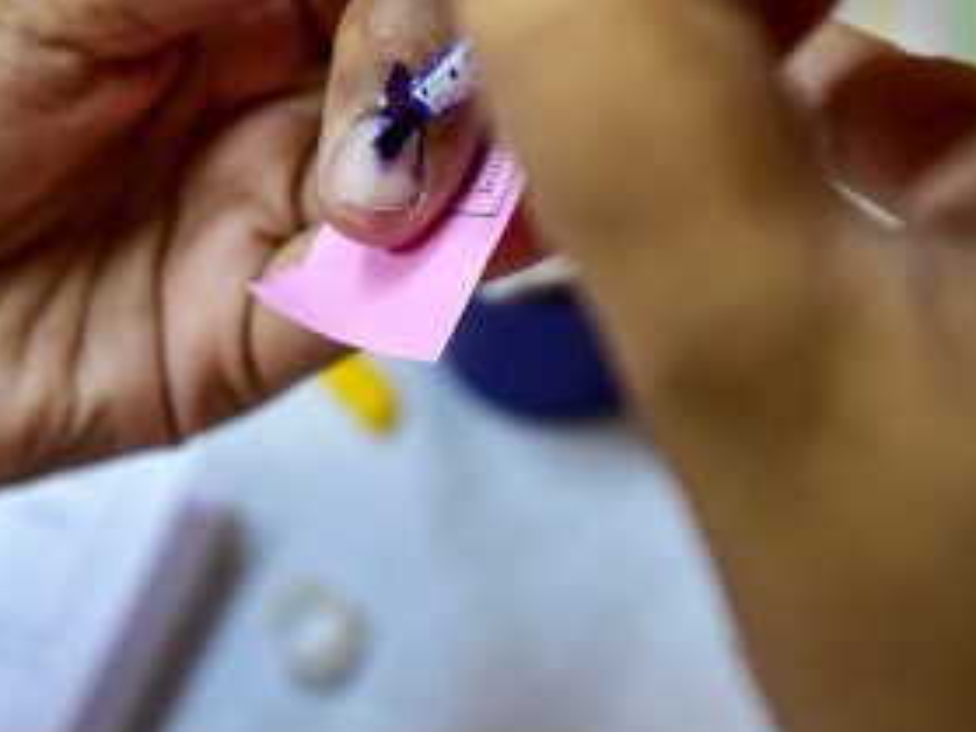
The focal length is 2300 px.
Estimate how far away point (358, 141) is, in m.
0.294
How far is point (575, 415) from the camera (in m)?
0.388
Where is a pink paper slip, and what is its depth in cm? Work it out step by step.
Position in the image: (404, 274)
Edge pixels: (299, 323), (515, 211)
Size in pixels = sqrt((515 - 299)^2 + (323 - 211)^2) = 243 px
Physical size ≈ 3.1 cm
Distance = focal length * physical size / size in pixels = 2300 * 3.1 / 243 = 29.3 cm
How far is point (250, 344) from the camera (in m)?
0.342
